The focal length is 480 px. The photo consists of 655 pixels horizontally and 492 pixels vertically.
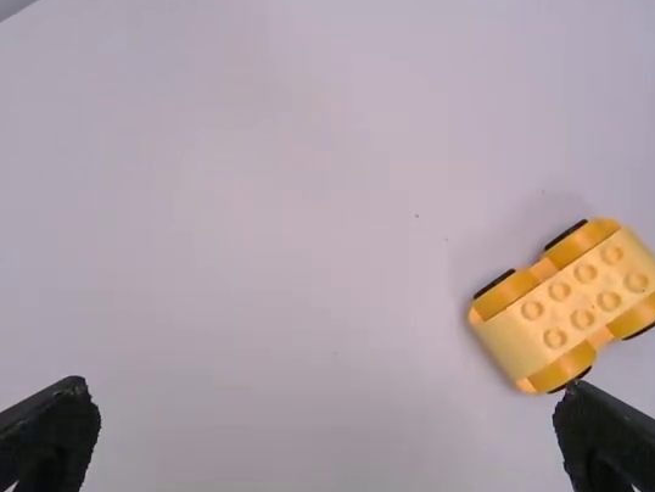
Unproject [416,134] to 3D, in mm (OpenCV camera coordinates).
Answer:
(56, -70, 298)

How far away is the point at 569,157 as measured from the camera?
0.925 feet

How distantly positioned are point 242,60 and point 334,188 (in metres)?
0.12

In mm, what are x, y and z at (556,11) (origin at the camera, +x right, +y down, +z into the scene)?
(151, -154, 307)

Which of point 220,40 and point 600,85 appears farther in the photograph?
point 220,40

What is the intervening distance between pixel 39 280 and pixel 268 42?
224mm

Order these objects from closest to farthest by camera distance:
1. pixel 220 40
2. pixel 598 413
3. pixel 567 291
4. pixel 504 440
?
1. pixel 598 413
2. pixel 567 291
3. pixel 504 440
4. pixel 220 40

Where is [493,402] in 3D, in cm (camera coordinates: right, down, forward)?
(8.8, 8.3, 25.5)

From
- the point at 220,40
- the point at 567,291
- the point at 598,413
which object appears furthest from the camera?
the point at 220,40

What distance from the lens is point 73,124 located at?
0.34 m

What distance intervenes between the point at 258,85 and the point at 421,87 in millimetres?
110

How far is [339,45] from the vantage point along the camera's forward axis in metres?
0.32

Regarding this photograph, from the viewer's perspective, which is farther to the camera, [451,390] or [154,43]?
[154,43]

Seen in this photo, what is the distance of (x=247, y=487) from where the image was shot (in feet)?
0.85

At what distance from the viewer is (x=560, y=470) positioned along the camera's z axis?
243 mm

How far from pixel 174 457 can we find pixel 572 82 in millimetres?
327

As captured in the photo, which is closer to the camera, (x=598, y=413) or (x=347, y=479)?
(x=598, y=413)

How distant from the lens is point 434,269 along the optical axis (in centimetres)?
27.6

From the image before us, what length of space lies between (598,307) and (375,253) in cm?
11.8

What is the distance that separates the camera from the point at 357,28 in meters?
0.32

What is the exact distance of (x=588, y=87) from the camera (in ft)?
0.95

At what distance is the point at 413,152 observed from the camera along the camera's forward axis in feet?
0.97
